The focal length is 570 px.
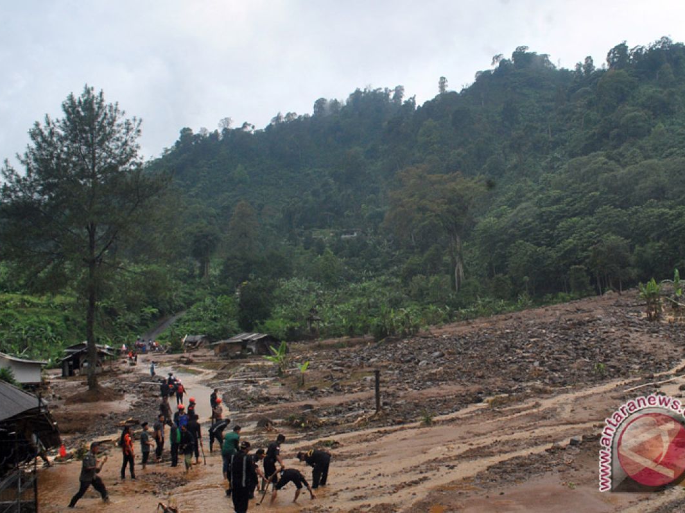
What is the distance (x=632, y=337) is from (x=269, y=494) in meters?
20.2

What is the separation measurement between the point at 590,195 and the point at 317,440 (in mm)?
51085

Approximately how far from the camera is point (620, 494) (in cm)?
867

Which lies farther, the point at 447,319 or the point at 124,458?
the point at 447,319

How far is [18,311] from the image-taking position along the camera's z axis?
147 ft

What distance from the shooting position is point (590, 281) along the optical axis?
159 feet

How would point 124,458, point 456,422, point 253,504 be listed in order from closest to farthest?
point 253,504, point 124,458, point 456,422

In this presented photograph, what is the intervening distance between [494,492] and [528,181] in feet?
237

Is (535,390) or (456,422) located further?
(535,390)

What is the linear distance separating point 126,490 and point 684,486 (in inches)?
388

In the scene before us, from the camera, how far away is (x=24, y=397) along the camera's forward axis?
41.7 feet

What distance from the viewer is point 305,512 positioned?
920 centimetres

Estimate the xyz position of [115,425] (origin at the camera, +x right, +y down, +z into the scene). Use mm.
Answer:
(-7297, 5449, 18250)

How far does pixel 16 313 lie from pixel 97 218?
87.6 ft

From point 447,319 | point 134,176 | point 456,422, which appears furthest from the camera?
point 447,319

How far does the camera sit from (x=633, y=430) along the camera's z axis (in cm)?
1080

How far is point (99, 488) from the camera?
33.8ft

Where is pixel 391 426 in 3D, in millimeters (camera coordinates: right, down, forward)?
(1310, 4518, 15112)

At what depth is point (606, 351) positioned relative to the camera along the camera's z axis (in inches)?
911

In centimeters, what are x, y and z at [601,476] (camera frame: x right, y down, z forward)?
(412, 350, 911)

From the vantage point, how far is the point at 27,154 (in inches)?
906

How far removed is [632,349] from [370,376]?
10.6 m

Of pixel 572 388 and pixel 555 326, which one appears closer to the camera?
pixel 572 388
